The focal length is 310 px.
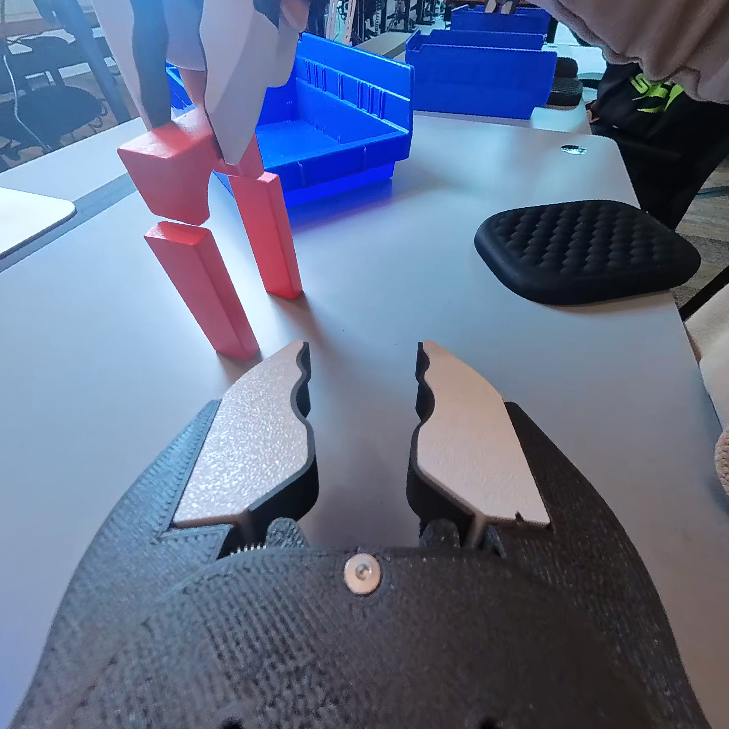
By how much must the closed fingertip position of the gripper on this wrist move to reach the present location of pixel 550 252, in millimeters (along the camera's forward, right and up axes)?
(119, 161, 88)

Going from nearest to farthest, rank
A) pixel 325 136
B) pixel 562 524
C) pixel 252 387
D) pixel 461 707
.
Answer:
pixel 461 707 → pixel 562 524 → pixel 252 387 → pixel 325 136

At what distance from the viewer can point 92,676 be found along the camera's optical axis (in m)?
0.040

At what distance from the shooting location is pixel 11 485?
0.165 meters

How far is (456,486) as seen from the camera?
6.8 cm

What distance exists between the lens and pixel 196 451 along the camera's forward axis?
76 millimetres

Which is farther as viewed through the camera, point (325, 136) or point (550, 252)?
point (325, 136)

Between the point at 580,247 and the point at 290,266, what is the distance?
248mm

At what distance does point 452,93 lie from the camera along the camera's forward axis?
61.9 cm

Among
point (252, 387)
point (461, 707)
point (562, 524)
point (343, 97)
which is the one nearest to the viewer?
point (461, 707)

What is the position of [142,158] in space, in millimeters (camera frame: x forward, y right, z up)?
(130, -94, 87)

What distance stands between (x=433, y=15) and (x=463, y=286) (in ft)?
23.580

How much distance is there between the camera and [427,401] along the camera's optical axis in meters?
0.098

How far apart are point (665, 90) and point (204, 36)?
0.887 m

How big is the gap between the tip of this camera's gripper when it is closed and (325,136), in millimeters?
470

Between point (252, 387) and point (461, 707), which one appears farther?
point (252, 387)

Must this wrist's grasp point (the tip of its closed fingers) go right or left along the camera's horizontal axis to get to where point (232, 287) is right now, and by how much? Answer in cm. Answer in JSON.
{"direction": "left", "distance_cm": 7.6}

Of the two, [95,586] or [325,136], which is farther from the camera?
[325,136]

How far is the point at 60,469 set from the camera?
170mm

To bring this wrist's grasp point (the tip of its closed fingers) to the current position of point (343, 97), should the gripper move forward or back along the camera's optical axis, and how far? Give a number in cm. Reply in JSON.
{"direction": "forward", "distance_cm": 26.1}

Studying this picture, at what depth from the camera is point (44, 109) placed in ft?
4.784

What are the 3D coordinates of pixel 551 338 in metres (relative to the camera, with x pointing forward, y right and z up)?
(0.230, 0.141, 0.019)

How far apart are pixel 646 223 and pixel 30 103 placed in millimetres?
2409

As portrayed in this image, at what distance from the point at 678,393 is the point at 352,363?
0.218 m

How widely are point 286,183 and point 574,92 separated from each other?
81.0 cm

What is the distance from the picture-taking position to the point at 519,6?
39.43 inches

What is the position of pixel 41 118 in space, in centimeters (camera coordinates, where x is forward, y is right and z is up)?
(145.2, -153.3, 116.9)
